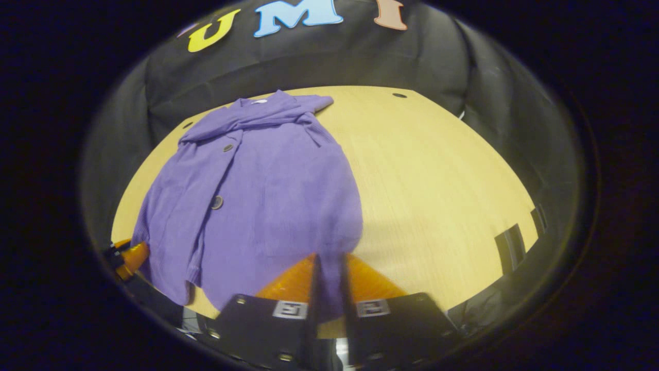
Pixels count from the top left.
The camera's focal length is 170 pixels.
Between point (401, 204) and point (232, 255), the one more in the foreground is point (232, 255).
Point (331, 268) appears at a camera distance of 14 cm.
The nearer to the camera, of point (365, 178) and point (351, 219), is point (351, 219).
